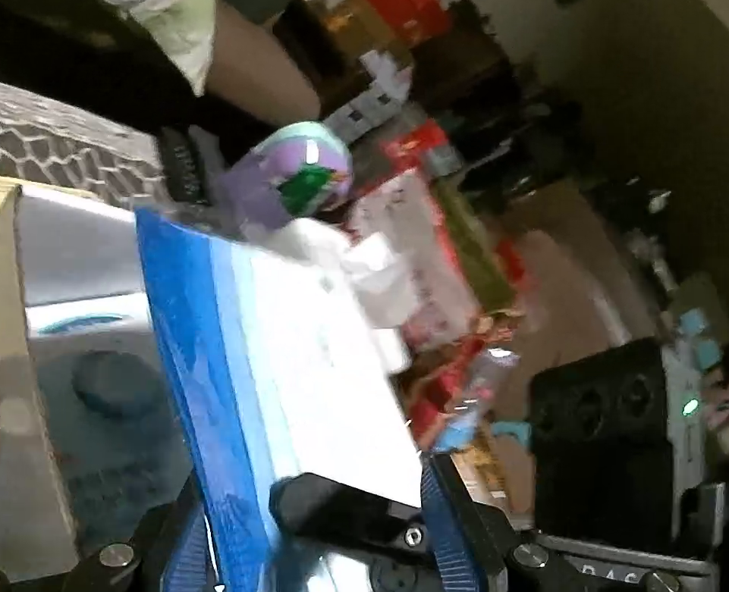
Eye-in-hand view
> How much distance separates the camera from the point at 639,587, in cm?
Maybe 6.6 centimeters.
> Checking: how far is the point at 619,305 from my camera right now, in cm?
The depth is 176.9 centimeters.
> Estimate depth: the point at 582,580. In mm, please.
I'd estimate 65 millimeters.
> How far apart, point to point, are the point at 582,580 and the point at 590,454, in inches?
~5.0 inches
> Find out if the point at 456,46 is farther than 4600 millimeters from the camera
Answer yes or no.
no
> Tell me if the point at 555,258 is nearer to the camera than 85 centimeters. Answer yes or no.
no
